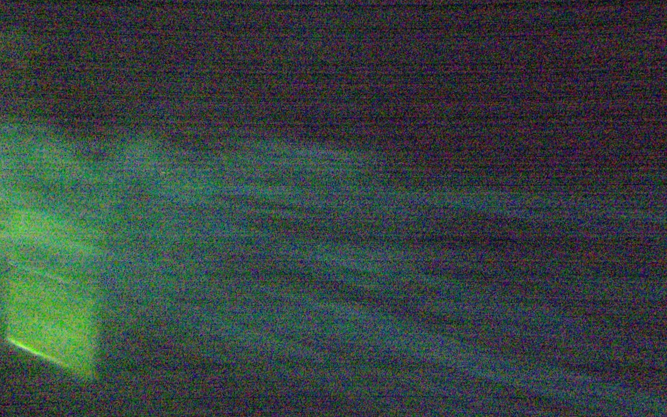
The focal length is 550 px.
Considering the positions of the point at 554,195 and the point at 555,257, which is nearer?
the point at 555,257

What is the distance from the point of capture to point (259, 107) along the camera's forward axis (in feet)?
27.1

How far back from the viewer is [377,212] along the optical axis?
17.3ft

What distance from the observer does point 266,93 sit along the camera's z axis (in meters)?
7.74

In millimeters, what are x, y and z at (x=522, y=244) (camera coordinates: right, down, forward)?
(1565, 283, 4509)

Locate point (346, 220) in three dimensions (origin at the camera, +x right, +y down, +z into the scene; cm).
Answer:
(12, 11, 522)

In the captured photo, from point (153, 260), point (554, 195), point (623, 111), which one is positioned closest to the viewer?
point (554, 195)

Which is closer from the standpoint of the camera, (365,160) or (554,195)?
(554,195)

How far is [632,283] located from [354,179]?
114 inches

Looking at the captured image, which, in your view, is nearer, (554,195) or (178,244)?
(554,195)

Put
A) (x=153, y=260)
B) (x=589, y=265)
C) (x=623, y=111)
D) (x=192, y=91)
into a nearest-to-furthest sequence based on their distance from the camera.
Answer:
(x=589, y=265) < (x=153, y=260) < (x=623, y=111) < (x=192, y=91)

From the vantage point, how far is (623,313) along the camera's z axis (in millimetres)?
3644

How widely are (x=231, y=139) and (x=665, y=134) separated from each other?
5204 mm

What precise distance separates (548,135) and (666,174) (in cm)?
131

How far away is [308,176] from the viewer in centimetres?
616

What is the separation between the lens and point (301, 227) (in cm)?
529

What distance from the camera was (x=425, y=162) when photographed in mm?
5975

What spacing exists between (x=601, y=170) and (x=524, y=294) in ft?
5.96

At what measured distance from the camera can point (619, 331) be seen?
137 inches

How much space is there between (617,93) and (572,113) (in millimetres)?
529

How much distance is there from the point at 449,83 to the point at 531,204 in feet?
7.45

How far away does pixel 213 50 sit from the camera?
28.1 ft

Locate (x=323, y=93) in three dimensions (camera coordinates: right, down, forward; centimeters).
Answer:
(-13, -154, 770)
